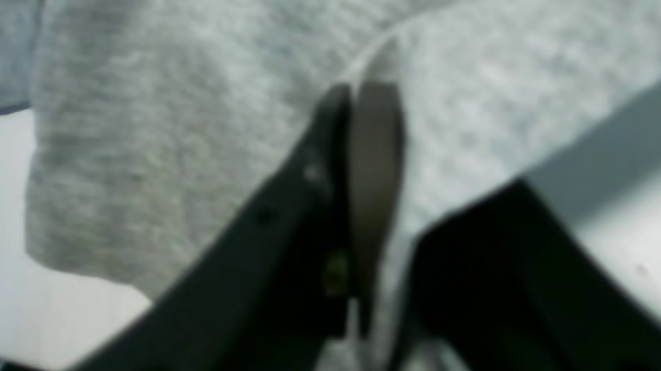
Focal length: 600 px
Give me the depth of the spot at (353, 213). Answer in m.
0.090 metres

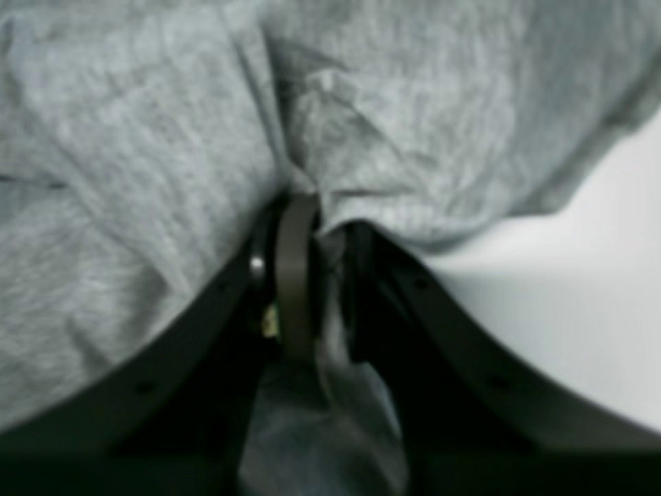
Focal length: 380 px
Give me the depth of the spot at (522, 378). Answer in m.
0.059 metres

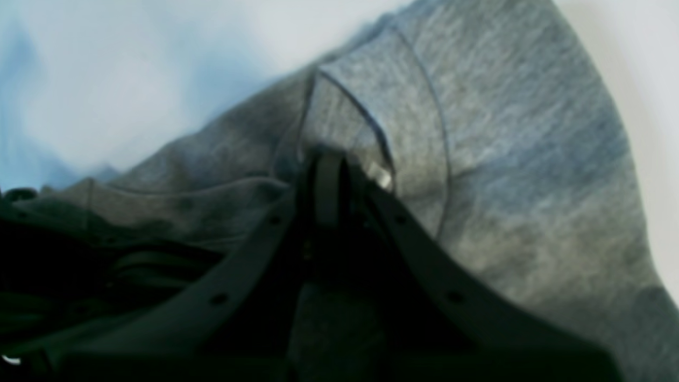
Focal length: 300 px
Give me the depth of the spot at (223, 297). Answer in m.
0.060 metres

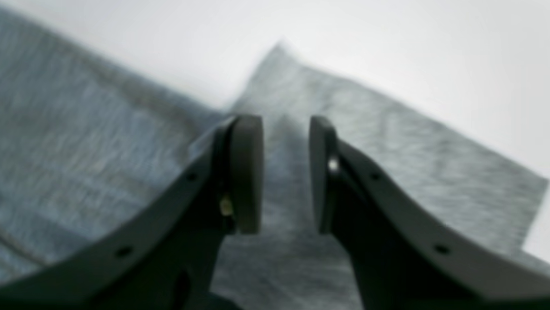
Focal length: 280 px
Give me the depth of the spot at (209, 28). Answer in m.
0.148 metres

